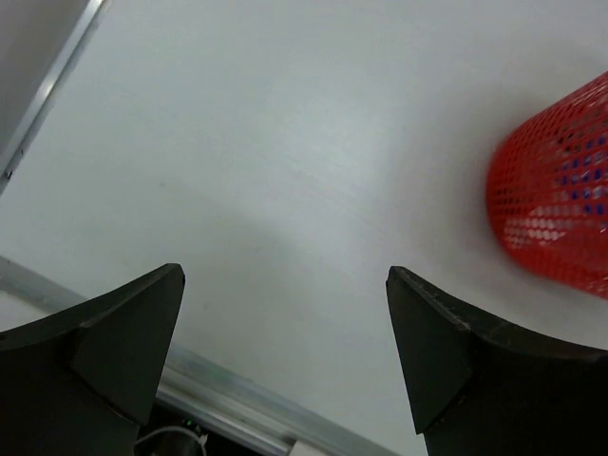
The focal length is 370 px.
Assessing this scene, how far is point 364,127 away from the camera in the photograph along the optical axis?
365mm

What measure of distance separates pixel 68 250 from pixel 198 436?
210 mm

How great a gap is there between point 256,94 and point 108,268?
0.707 ft

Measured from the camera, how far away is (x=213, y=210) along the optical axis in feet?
1.164

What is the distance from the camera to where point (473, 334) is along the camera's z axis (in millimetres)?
78

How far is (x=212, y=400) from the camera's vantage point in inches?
14.26

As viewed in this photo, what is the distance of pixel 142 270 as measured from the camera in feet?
1.151

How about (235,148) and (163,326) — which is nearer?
(163,326)

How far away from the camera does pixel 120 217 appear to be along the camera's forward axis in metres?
0.348

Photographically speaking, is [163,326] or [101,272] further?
[101,272]

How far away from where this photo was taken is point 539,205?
28.6 cm

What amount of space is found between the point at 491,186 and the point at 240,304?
271mm

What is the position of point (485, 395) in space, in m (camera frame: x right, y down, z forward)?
(0.036, 0.032, 0.071)

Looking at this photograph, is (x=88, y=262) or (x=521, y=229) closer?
(x=521, y=229)

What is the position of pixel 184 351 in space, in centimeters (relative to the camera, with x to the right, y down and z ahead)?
(-10.7, 11.5, 35.6)

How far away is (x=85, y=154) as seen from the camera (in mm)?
344

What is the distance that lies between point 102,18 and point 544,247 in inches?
17.06
